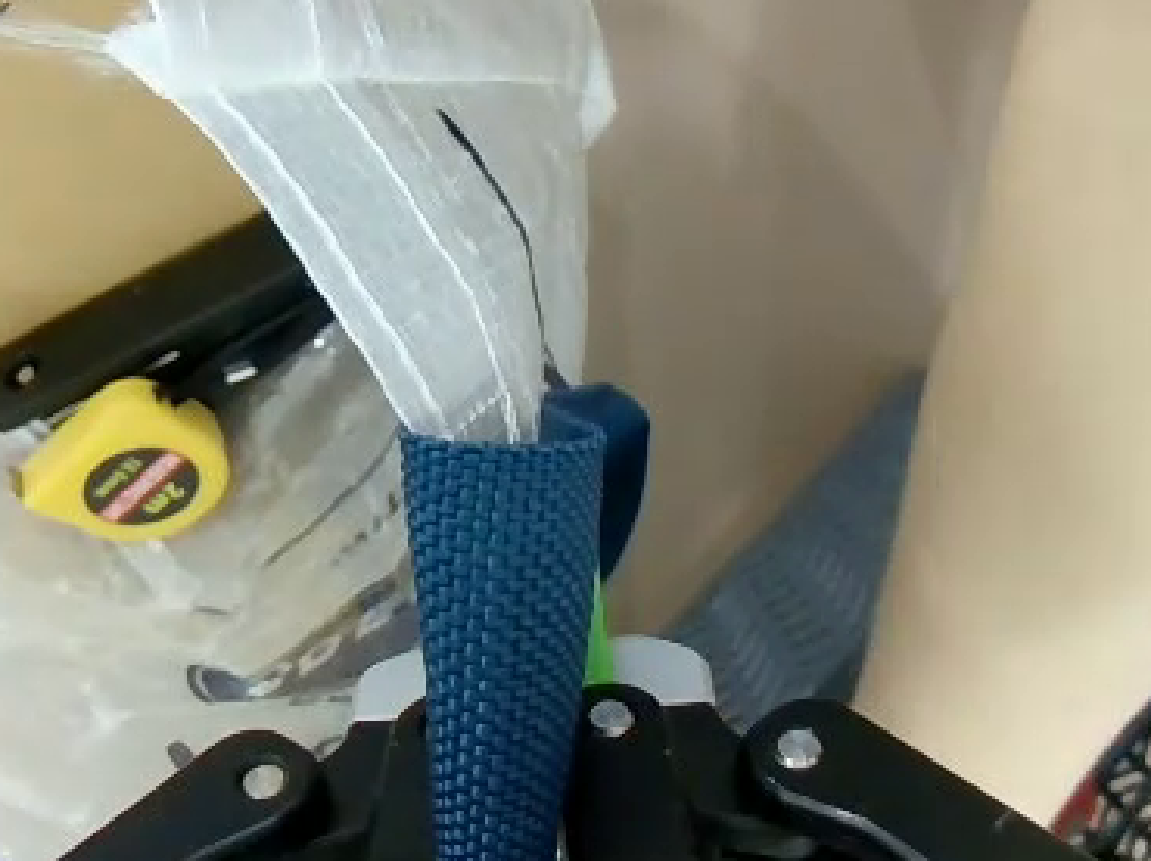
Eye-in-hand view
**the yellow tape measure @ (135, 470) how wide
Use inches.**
Just about 2.4 in.

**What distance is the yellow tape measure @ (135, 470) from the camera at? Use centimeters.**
It's roughly 36.9 cm from the lens.

